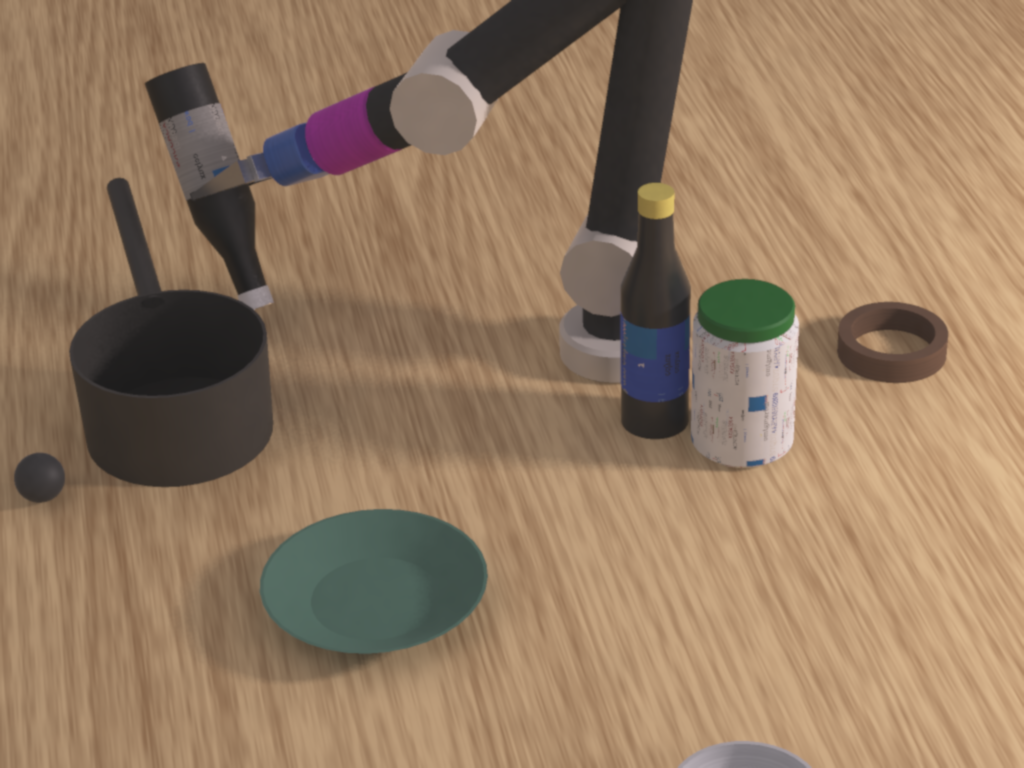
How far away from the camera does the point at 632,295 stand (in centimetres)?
199.4

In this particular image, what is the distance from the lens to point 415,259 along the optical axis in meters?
2.327

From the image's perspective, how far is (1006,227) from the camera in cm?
234.4

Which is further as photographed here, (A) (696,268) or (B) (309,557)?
(A) (696,268)

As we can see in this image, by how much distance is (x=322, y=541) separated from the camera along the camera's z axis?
1934 millimetres

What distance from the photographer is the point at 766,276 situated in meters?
2.282

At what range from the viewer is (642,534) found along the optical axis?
1955 millimetres

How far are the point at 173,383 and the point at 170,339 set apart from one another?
1.68 inches

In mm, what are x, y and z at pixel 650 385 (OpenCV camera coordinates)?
(119, 1, 2034)

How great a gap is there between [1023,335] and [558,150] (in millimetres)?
566

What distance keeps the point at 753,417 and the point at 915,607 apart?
0.224 m

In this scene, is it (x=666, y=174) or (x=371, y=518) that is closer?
(x=371, y=518)

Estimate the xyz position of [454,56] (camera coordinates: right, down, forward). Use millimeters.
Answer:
(-49, -277, 2001)

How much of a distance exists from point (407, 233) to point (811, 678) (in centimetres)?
75.5

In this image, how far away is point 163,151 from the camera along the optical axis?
252.4 centimetres

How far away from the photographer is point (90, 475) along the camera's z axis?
6.712 feet

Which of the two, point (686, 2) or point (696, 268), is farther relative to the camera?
point (696, 268)
